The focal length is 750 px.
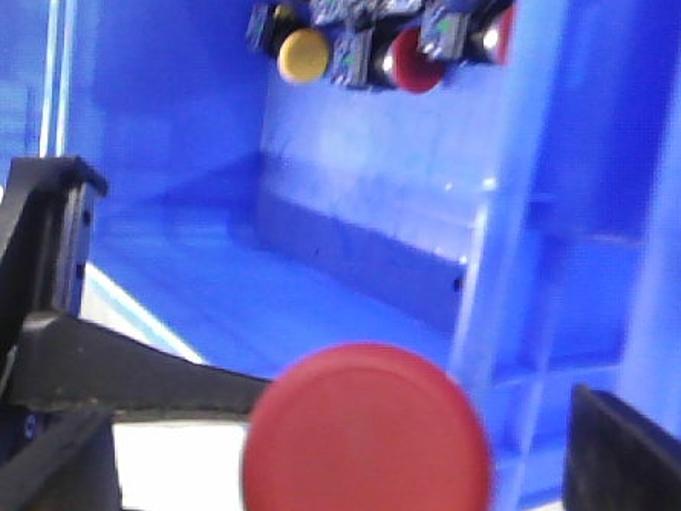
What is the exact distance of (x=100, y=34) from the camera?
51.8 cm

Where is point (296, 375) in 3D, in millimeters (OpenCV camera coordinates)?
(-7, 19, 121)

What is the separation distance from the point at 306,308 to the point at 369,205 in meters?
0.082

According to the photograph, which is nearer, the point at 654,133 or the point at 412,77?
the point at 654,133

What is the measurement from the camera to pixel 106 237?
53.9 centimetres

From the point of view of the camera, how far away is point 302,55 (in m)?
0.504

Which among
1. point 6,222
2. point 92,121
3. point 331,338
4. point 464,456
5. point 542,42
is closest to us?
point 464,456

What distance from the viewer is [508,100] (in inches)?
6.81

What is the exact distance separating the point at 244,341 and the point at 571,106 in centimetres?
24.6

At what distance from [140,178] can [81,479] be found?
472mm

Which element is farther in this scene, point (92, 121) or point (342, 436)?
point (92, 121)

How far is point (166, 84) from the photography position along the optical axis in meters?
0.546

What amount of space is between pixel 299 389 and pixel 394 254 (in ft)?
1.135

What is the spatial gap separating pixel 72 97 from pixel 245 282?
17.8cm

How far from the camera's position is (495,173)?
0.177 metres

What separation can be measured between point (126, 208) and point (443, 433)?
47.0 centimetres

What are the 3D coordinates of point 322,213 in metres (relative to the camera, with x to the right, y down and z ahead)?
(-0.013, -0.030, 0.524)

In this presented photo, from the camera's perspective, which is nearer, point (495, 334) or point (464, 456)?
point (464, 456)

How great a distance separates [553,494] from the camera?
0.727 ft

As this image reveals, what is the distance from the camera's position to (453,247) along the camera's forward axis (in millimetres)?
423

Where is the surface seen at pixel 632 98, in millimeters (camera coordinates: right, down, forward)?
(69, -37, 178)

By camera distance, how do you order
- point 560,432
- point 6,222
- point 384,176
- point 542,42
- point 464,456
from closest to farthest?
point 464,456, point 542,42, point 6,222, point 560,432, point 384,176

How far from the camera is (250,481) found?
122mm
